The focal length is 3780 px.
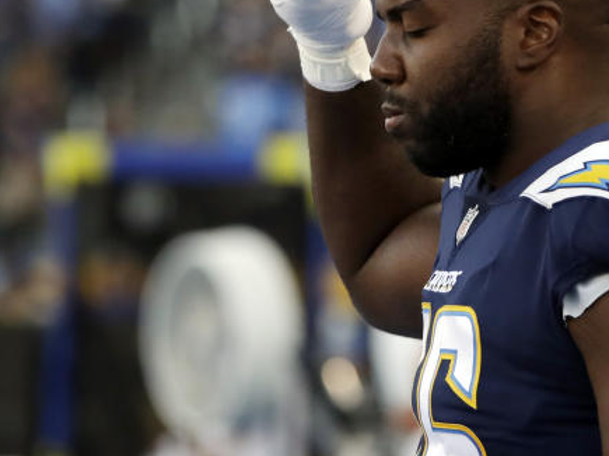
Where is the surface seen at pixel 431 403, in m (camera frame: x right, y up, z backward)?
(0.15, -0.21, -4.41)

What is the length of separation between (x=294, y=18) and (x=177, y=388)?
11013 millimetres

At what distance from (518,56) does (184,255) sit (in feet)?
39.6

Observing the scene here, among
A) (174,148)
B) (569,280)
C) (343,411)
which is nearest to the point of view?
(569,280)

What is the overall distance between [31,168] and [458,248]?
2822 cm

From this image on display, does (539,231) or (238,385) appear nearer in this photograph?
(539,231)

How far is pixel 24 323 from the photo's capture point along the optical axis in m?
20.8

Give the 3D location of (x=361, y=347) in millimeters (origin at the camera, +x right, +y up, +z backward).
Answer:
(257, -537, -16935)

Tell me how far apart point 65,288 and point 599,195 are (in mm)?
15369

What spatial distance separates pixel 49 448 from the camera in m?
19.7

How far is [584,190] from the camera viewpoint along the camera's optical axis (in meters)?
4.09

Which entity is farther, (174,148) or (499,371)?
(174,148)

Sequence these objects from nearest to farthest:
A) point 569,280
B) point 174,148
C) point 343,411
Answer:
point 569,280 < point 343,411 < point 174,148

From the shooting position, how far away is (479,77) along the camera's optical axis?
14.8 ft

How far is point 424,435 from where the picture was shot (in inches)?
177

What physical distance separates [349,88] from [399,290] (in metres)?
0.36

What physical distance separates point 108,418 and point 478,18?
588 inches

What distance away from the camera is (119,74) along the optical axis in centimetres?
3426

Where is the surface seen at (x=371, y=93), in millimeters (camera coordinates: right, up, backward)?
(99, 200, -5579)

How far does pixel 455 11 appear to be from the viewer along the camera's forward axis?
4510mm

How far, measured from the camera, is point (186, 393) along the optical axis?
16395 mm

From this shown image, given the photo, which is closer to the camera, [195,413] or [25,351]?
[195,413]

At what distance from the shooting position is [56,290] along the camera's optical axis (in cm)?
1974
